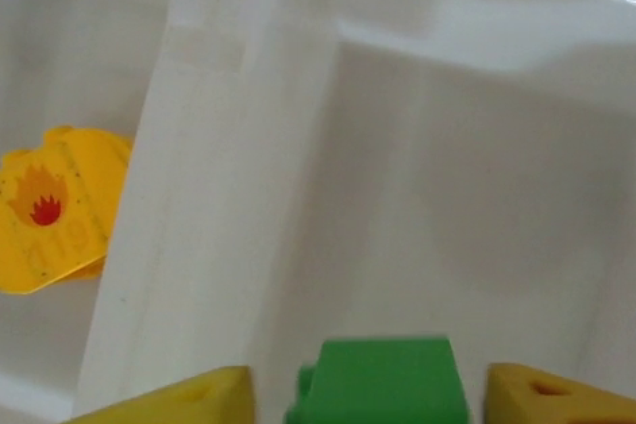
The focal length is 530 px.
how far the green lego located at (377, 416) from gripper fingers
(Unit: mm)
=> 13
